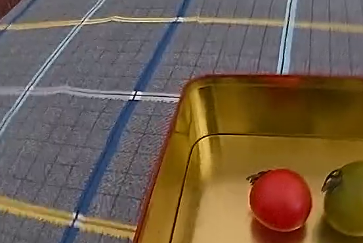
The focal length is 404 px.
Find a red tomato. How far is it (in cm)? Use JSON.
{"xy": [279, 199], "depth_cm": 19.0}
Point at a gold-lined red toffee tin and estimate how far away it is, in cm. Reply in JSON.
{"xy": [337, 84], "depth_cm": 21.0}
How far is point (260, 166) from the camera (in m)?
0.237
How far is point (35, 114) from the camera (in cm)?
29.5
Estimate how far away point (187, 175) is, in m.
0.222
